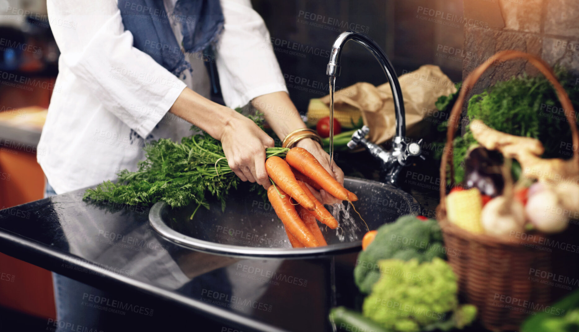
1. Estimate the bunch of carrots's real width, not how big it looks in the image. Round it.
Approximately 0.11m.
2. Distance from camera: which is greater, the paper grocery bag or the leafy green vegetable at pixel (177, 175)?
The paper grocery bag.
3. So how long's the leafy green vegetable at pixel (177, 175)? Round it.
Approximately 0.35m.
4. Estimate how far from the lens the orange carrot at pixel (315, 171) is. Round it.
Approximately 0.84m.
